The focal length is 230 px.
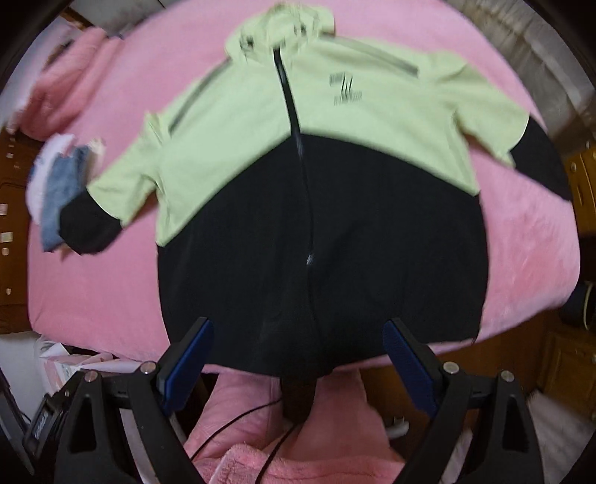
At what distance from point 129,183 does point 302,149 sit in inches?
14.74

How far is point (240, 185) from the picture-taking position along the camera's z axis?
309 mm

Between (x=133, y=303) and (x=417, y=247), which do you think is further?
(x=133, y=303)

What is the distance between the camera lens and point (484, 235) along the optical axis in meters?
0.24

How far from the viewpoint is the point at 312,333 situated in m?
0.26

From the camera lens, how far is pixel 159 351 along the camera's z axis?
0.35 metres

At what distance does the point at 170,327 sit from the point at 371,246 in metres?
0.34

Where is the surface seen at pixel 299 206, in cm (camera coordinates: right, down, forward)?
(0.4, -6.4, 28.7)

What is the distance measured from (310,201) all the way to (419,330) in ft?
0.73

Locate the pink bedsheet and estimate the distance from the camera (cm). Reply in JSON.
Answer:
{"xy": [111, 289], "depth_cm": 38.5}

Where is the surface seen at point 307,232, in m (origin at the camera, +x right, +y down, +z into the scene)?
(0.014, -0.029, 0.279)

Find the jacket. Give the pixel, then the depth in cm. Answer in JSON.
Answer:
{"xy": [316, 179], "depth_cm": 28.8}

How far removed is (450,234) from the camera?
0.25 meters

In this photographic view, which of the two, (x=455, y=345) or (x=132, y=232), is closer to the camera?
(x=455, y=345)

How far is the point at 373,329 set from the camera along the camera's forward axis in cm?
26.5

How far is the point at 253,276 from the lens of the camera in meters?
0.29

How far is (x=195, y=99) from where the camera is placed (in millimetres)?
339

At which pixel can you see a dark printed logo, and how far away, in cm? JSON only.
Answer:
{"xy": [345, 87], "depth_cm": 29.4}

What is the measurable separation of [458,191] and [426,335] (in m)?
0.20
